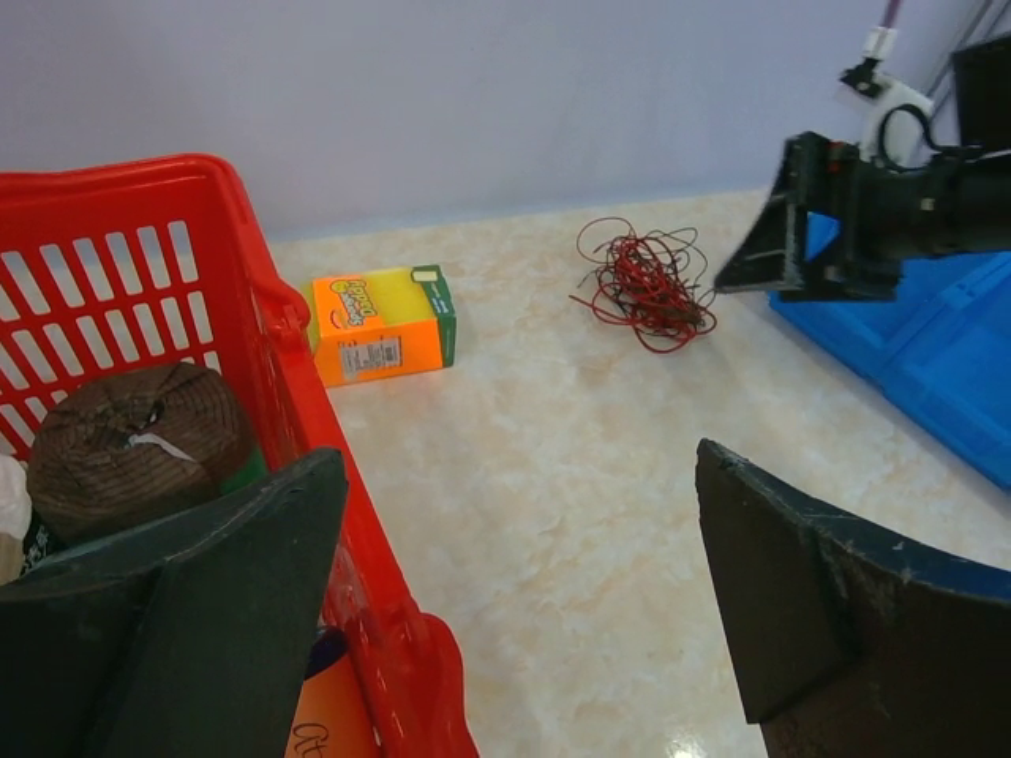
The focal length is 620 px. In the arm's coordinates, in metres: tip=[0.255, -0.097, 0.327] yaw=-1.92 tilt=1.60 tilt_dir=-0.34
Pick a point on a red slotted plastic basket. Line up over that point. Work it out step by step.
Red slotted plastic basket: at (142, 269)
Where the gripper would land: (466, 746)
Offset right in the picture ≈ -0.208 m
Offset up in the picture ≈ 0.195 m
Picture right, in the arm's axes = (cos(yaw), sin(yaw)) = (cos(-1.92), sin(-1.92)) = (-0.342, -0.940)
Picture up, in the arm's axes = (-sin(yaw), cos(yaw)) = (0.940, -0.342)
Move = offset right * picture right + offset up * picture up = -0.208 * (-0.342, -0.940) + 0.195 * (0.940, -0.342) = (0.254, 0.129) m
New position = tip + move = (0.255, -0.097) + (0.254, 0.129) = (0.509, 0.032) m
Length of the move = sqrt(0.254^2 + 0.129^2) = 0.285 m
Lined up to begin with (within 0.02 m)? 0.285 >= 0.02, so no
